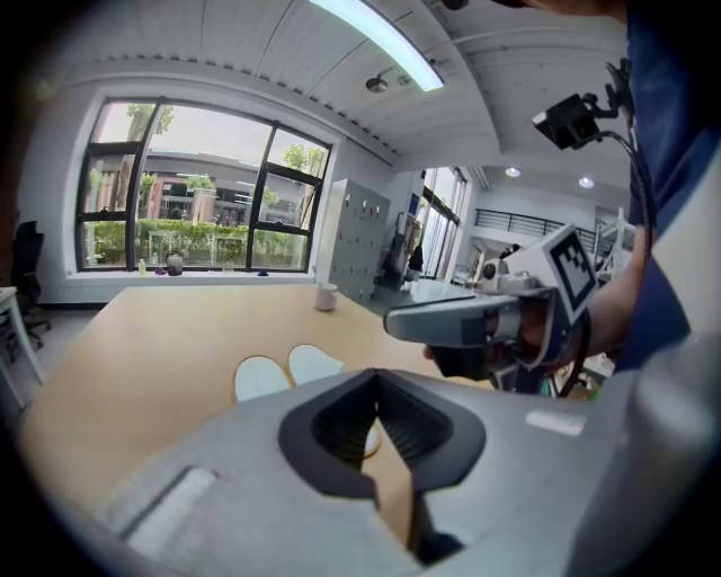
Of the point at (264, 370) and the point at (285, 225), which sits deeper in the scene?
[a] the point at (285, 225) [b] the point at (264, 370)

a

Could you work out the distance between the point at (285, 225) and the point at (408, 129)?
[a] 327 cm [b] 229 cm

b

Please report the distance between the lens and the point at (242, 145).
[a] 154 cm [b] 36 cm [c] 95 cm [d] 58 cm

a

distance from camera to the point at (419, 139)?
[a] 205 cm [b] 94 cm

a

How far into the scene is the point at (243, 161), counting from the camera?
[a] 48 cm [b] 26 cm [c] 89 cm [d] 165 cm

d

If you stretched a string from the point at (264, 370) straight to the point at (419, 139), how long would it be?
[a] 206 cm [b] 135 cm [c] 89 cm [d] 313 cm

d

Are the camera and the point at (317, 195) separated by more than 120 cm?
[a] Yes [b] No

a

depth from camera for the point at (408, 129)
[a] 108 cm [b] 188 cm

b

